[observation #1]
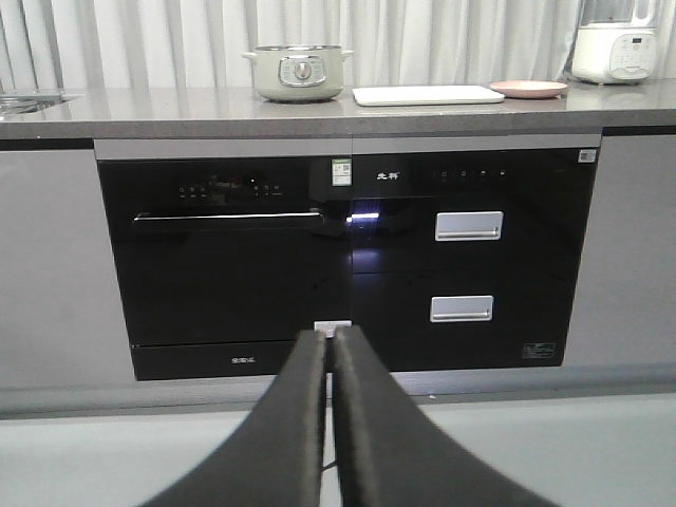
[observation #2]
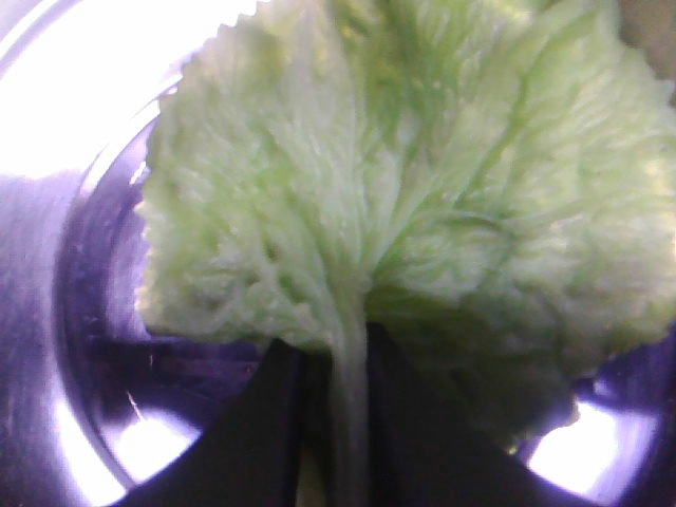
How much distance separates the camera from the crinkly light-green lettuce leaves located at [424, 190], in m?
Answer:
about 0.11 m
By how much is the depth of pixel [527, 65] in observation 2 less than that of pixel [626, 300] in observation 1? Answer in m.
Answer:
1.33 m
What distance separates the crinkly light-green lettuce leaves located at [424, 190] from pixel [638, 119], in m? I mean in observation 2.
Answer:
about 0.04 m
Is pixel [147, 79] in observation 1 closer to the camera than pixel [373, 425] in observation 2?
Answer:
no
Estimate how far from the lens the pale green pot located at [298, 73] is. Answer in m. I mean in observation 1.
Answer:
about 1.32 m
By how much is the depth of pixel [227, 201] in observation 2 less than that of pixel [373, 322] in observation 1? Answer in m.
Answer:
1.30 m
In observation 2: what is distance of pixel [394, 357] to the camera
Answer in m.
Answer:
about 0.10 m
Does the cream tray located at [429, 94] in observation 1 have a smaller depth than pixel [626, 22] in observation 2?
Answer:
no
